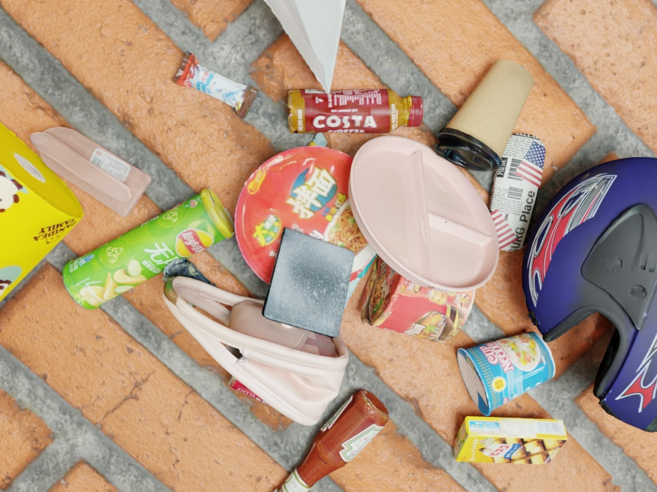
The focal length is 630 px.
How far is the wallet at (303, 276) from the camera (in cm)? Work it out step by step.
Edge pixels: (323, 240), (299, 328)
Real span ≈ 11.1 cm
Span in the image = √((323 − 299)² + (328 − 240)²) = 91 px
Distance = focal length × real span ÷ span in the image = 630 × 11.1 ÷ 91 = 76.8 cm
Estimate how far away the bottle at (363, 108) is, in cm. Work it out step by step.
Edge pixels: (288, 111), (422, 111)
Real span ≈ 17.6 cm
Span in the image = 422 − 288 = 134 px
Distance = focal length × real span ÷ span in the image = 630 × 17.6 ÷ 134 = 82.7 cm
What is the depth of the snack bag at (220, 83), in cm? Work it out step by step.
Edge pixels: (179, 65), (252, 104)
Real span ≈ 10.8 cm
Span in the image = √((252 − 179)² + (104 − 65)²) = 83 px
Distance = focal length × real span ÷ span in the image = 630 × 10.8 ÷ 83 = 82.0 cm
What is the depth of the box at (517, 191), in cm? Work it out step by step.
Edge pixels: (531, 135), (499, 249)
Real span ≈ 16.3 cm
Span in the image = √((531 − 499)² + (249 − 135)²) = 118 px
Distance = focal length × real span ÷ span in the image = 630 × 16.3 ÷ 118 = 87.0 cm
